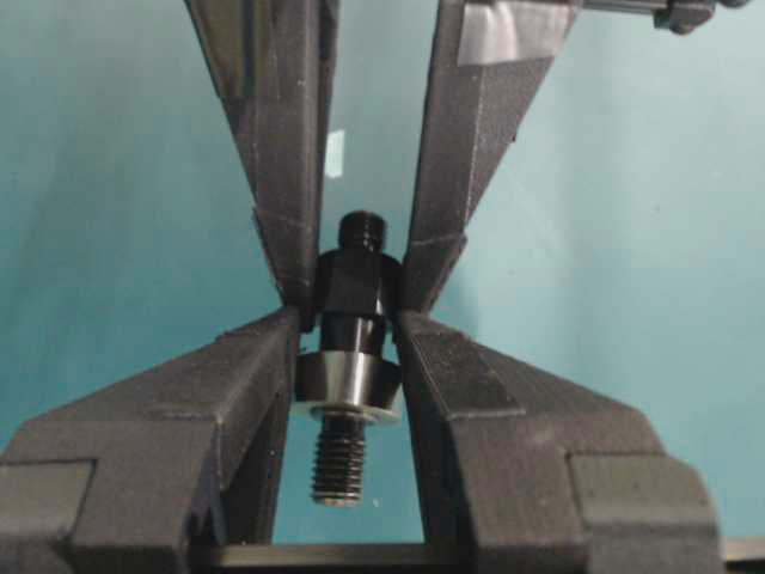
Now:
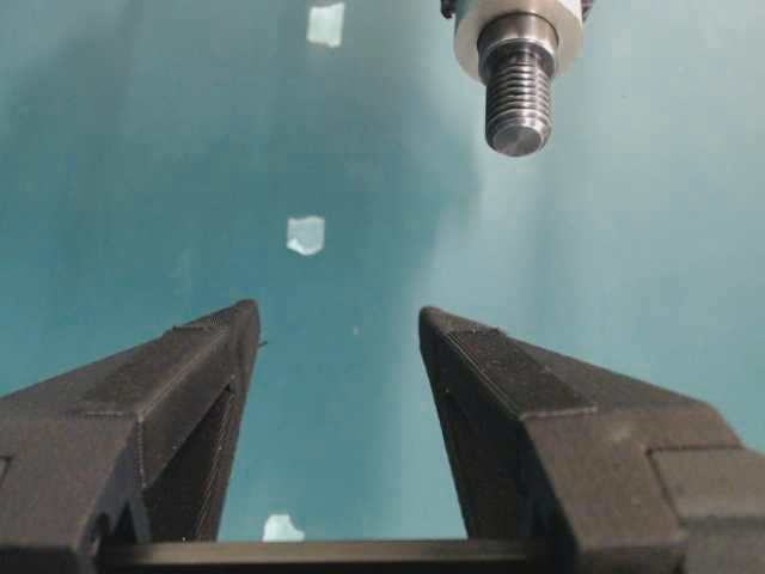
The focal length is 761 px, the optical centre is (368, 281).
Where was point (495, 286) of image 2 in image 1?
hidden
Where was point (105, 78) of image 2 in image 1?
[81, 233]
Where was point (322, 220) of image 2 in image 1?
hidden
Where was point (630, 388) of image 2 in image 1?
on the gripper
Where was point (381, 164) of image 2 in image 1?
hidden
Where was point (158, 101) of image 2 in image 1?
[138, 254]
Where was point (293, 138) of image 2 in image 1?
hidden
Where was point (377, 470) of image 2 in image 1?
out of view
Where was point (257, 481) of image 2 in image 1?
out of view
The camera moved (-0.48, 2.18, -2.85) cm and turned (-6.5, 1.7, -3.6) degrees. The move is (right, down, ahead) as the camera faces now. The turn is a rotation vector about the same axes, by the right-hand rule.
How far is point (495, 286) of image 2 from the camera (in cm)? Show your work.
In image 1: hidden, so can't triangulate
Estimated depth ≈ 25.1 cm
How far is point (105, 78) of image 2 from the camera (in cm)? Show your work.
In image 1: (81, 233)
Lens distortion: small
Corrected for the turn = (81, 233) rotated by (6.5, -1.7, 3.6) degrees = (57, 125)
Parallax in x = 57 - 105 = -48 px
Pixels from centre = 57 - 368 = -311 px
Depth = (focal length · move right - pixels from centre · move ahead) / parallax = (761 · (-0.48) - (-311) · (-2.85)) / (-48) = (-365.28 - 886.35) / (-48) = -1251.63 / (-48) = 26.1 cm
